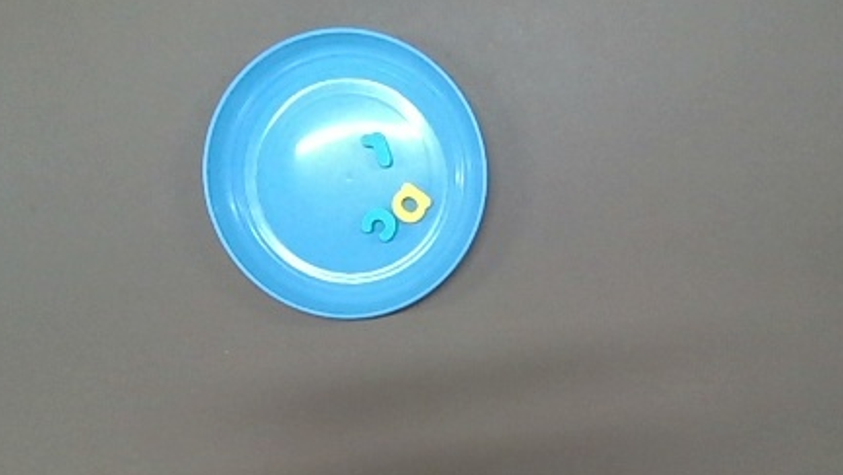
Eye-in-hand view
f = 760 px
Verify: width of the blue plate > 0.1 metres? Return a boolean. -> true
